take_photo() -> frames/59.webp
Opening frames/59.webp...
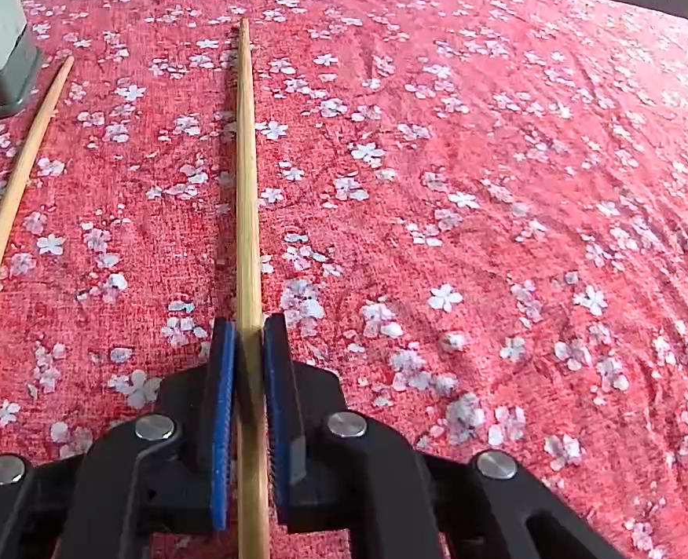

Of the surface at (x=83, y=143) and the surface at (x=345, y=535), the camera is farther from the surface at (x=83, y=143).
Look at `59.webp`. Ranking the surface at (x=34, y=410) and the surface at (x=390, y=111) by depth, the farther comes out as the surface at (x=390, y=111).
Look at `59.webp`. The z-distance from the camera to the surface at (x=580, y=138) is 21 cm.
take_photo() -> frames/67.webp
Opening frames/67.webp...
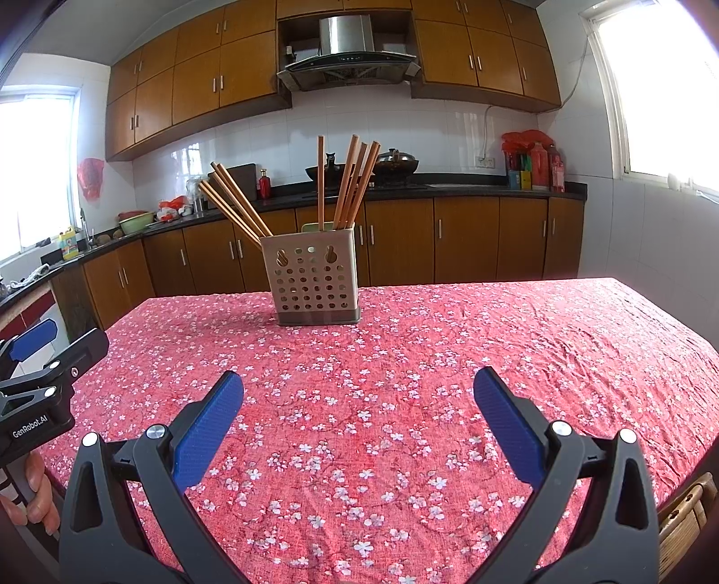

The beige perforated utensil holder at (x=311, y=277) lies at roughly 39 cm from the camera.
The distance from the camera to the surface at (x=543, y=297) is 45 cm.
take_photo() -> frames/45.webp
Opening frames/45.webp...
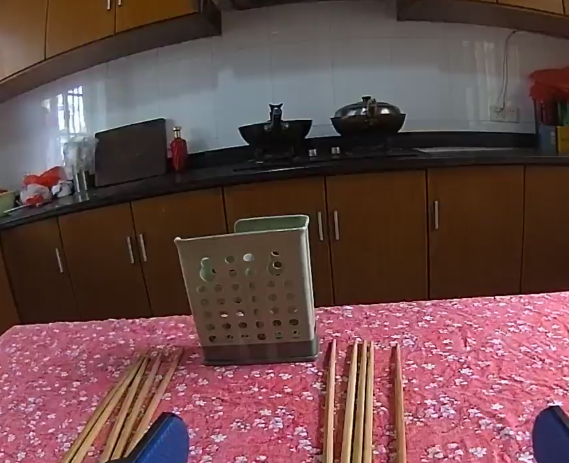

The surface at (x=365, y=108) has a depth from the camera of 167 cm.
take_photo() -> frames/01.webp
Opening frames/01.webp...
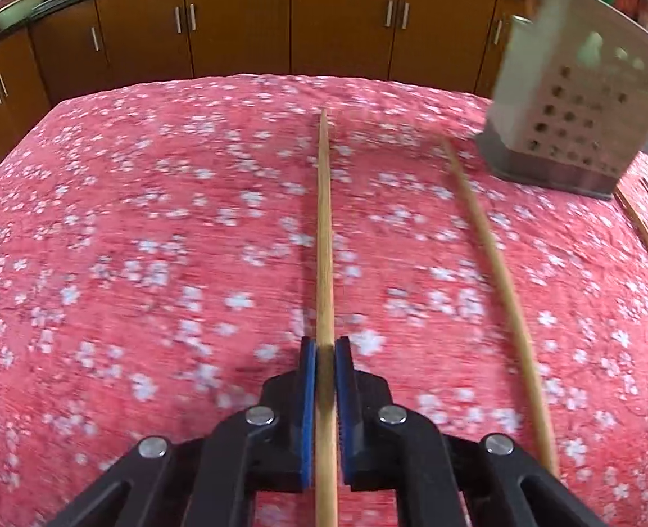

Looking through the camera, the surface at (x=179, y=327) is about 13 cm away.
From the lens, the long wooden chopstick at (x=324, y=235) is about 17 cm away.
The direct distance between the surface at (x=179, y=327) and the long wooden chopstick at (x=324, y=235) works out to 8 cm.
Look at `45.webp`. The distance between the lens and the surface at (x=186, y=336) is 53 cm.
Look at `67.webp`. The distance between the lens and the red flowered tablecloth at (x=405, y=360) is 33 cm.
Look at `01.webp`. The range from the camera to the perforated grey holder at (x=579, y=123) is 17 cm.
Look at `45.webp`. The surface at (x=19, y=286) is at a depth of 170 cm.
